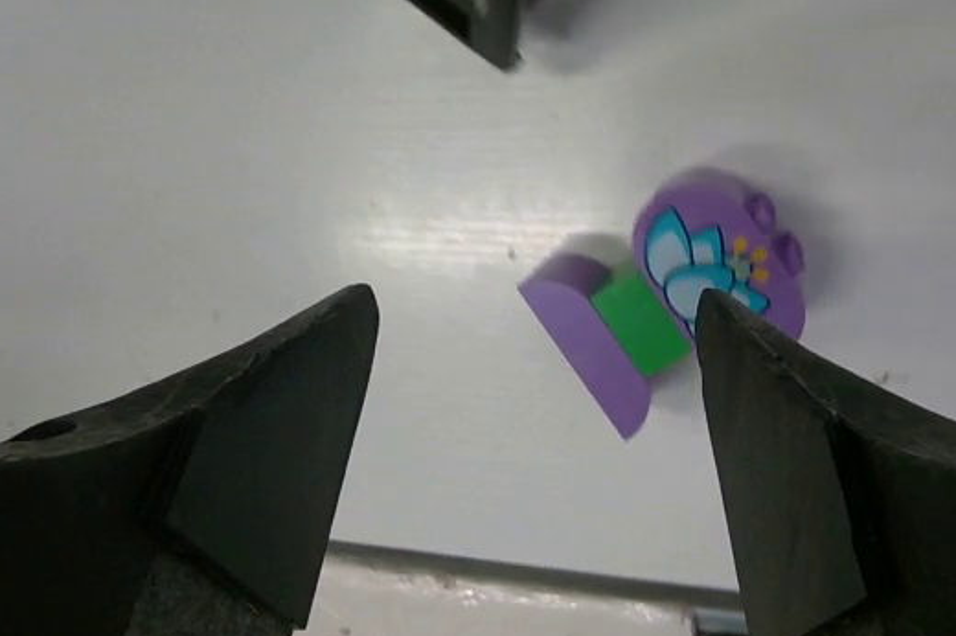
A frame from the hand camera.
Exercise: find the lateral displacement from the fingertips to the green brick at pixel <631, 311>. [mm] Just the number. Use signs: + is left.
-28
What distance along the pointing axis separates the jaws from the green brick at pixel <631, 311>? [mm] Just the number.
45
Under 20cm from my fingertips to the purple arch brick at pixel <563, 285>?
yes
